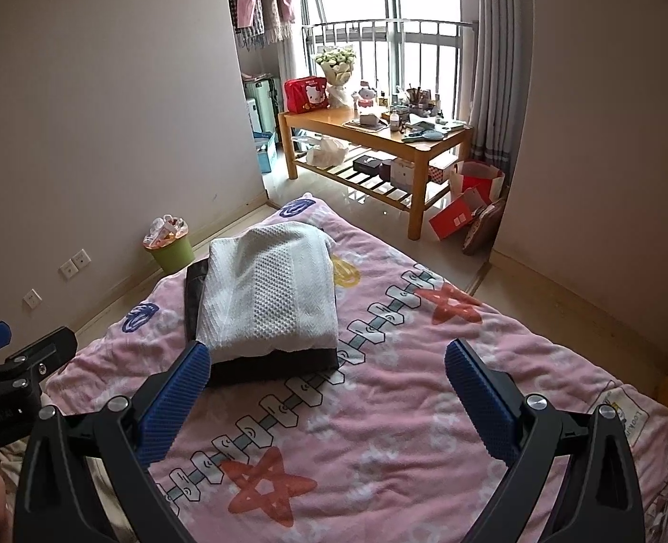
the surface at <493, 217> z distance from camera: 1.246 meters
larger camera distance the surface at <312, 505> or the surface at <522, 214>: The surface at <522, 214>
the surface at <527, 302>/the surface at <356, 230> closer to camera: The surface at <356, 230>
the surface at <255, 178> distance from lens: 1.751 meters
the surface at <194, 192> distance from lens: 1.490 meters
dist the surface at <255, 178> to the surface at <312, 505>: 1.734 meters
